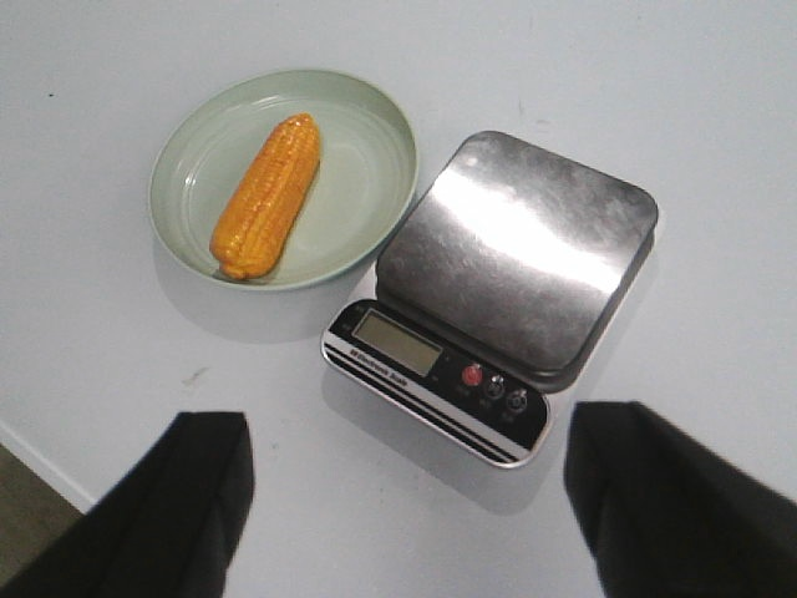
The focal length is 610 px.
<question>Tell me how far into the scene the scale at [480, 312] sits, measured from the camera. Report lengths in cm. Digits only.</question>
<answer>36.2</answer>
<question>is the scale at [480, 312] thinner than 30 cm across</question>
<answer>Yes</answer>
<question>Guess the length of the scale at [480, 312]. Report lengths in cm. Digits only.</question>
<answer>19.5</answer>
